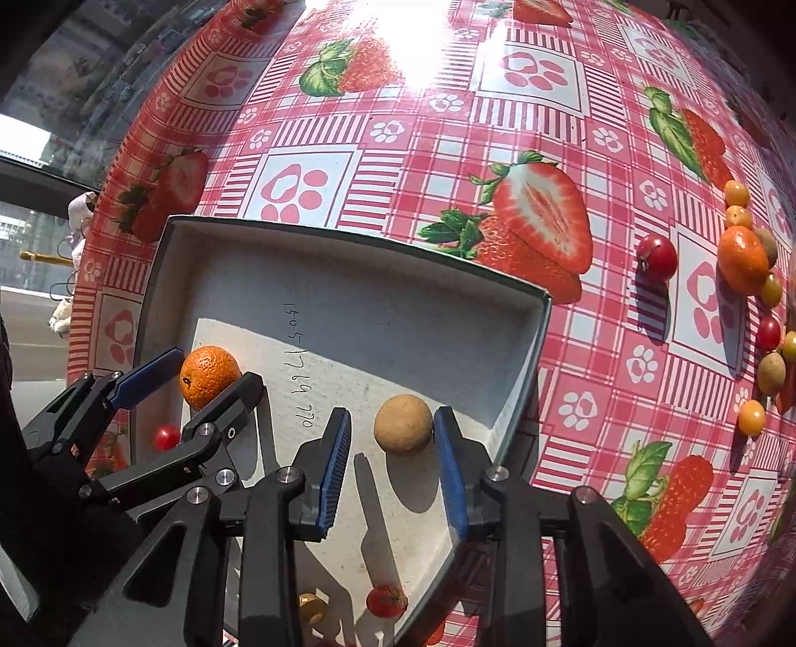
Prompt: how wide the small brown fruit seen at (402, 425) is?
Response: ~2.2 cm

Prompt: Which one is farther, camera-wise: the mandarin seen at (211, 369) or the small brown fruit seen at (402, 425)?
Response: the mandarin

